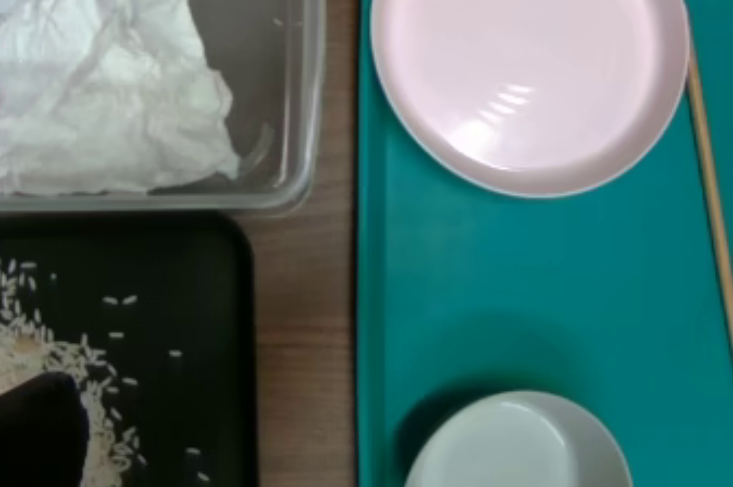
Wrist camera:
> which way to nudge the arm for the small white bowl @ (x=518, y=485), left or right
[A] right [B] left
A
> How far should I advance the hand so its fingertips are level with the small white bowl @ (x=518, y=485)?
[A] 0.38 m [B] 0.20 m [C] 0.11 m [D] 0.70 m
B
> What's the end-effector-frame vertical offset between the gripper's line and the small white bowl @ (x=518, y=485)?
[A] down by 0.26 m [B] up by 0.26 m
A
